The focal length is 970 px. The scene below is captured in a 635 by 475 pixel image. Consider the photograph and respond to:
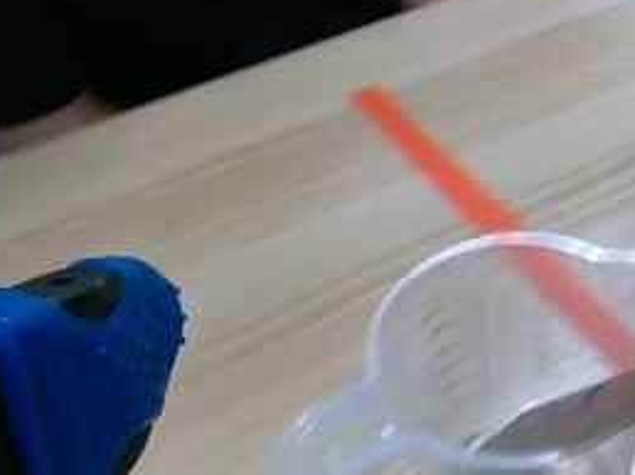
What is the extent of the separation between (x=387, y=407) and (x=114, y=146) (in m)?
0.32

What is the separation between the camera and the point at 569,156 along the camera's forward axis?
1.646 feet

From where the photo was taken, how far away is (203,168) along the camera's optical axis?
0.54 meters

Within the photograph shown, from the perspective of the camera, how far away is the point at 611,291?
32.8 cm

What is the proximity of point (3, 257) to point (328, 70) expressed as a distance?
0.21m

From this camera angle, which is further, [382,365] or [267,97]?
[267,97]

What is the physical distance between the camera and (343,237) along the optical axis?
483mm

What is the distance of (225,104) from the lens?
1.924 feet

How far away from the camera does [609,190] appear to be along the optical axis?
0.48 meters

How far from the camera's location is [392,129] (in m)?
0.54

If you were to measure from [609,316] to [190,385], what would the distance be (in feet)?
0.61

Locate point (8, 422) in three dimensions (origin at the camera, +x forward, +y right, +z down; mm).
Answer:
(92, -27, 17)

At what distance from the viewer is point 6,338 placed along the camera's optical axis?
0.09 meters

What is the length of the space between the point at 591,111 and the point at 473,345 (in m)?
0.23

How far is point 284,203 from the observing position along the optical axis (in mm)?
510

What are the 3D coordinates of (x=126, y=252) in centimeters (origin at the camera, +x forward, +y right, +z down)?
(50.1, -9.2, 0.8)

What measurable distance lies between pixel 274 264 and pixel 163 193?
0.294 feet

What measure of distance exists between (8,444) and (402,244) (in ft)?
1.27

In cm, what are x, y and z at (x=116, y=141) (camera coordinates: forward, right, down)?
(57.6, -11.1, -5.4)
